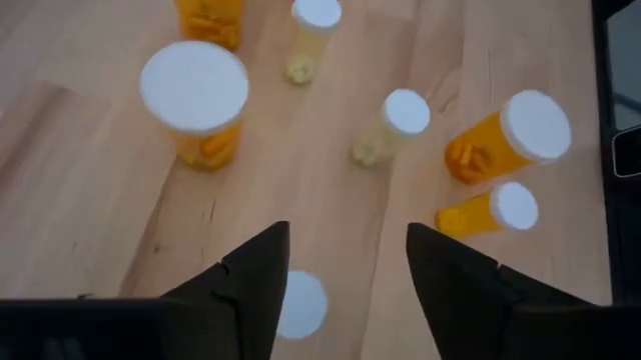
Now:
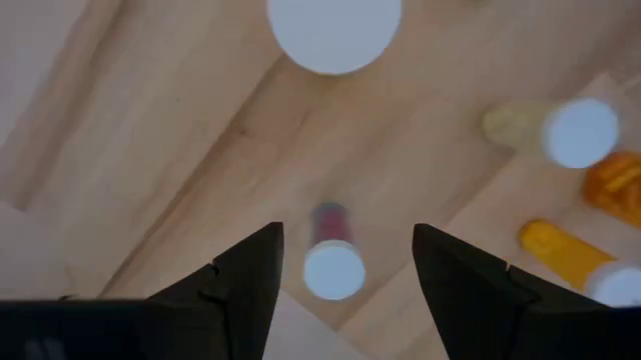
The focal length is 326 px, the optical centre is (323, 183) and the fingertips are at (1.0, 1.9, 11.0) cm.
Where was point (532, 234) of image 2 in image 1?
[442, 219]
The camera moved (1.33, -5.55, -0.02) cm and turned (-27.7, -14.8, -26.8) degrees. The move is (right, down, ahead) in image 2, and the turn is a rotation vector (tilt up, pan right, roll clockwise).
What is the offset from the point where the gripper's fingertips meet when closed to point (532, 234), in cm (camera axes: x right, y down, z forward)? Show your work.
Same point in image 1: (442, 219)
Lens distortion: small
Without the rotation = (442, 219) rotated by (27.7, 14.8, 26.8) degrees = (556, 138)
Disparity in y = 138 - 234 = -96 px
Pixels from centre = 138 - 183 = -45 px
Depth = (focal length × move down - pixels from centre × move ahead) / disparity = (326 × (-5.55) - (-45) × (-0.02)) / (-96) = (-1809.3 - 0.9) / (-96) = -1810.2 / (-96) = 18.9 cm
Right of the camera ≈ 12.3 cm
Down from the camera ≈ 3.0 cm
Offset = (right, down, depth) - fingertips = (12.3, 3.0, 18.9) - (1.0, 1.9, 11.0) = (11.3, 1.1, 7.9) cm
Between the fingers? no
